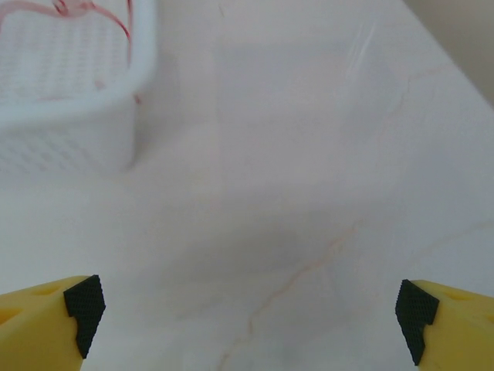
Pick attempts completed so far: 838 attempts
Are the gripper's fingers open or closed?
Open
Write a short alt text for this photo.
A gripper's two yellow fingers with black tips hover over a pale marbled surface beside a white basket.
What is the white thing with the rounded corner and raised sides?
A white plastic basket or bin
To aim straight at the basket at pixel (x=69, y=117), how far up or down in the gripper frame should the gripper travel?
A correction of 40 millimeters up.
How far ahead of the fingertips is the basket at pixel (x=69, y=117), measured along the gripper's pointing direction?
60 millimeters in the pointing direction.
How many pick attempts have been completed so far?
838 attempts
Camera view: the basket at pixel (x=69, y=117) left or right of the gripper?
The basket at pixel (x=69, y=117)? left.
